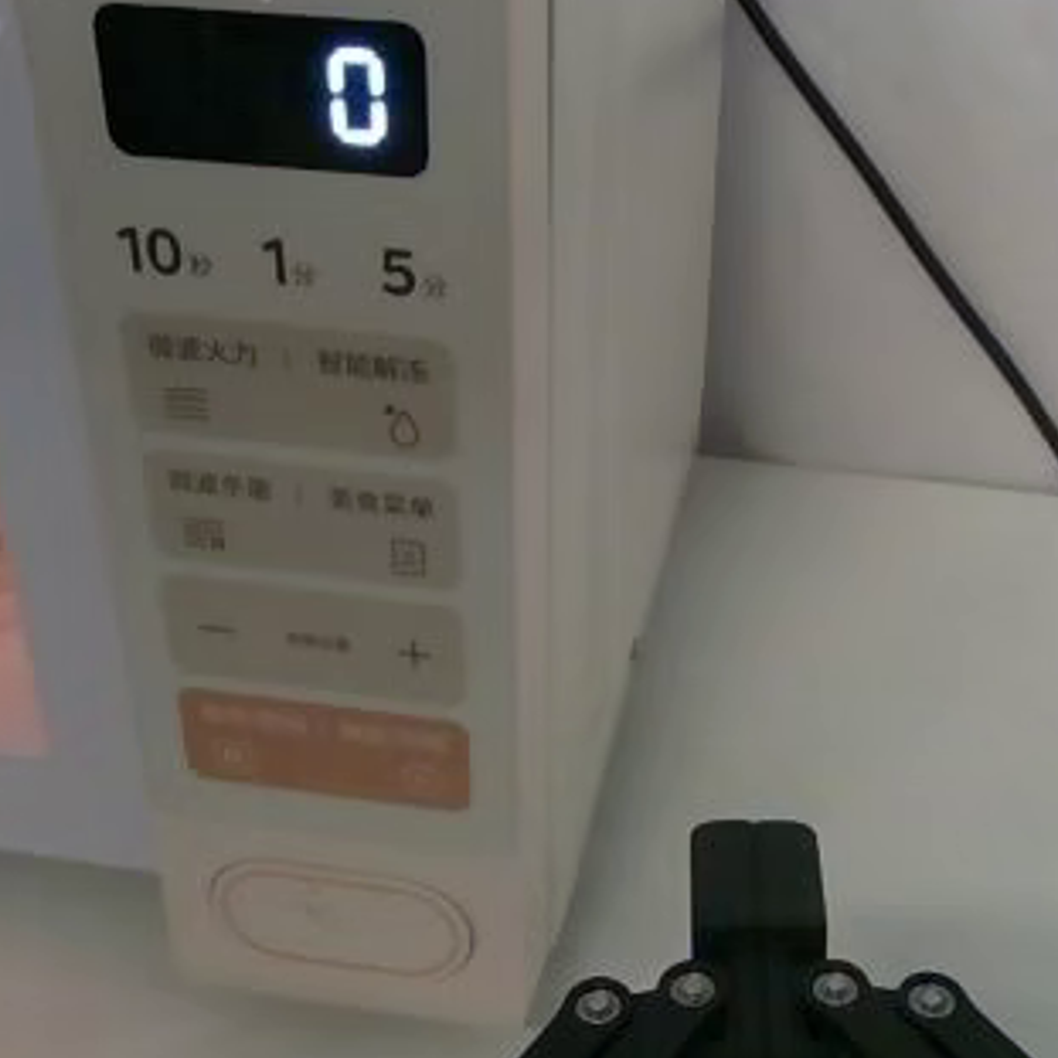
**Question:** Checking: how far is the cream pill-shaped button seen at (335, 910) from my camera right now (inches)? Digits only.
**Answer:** 11.2

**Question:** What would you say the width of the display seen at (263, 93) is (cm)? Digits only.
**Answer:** 2.3

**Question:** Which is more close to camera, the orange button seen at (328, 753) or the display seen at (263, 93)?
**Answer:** display

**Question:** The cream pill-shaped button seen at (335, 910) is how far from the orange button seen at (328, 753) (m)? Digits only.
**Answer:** 0.044

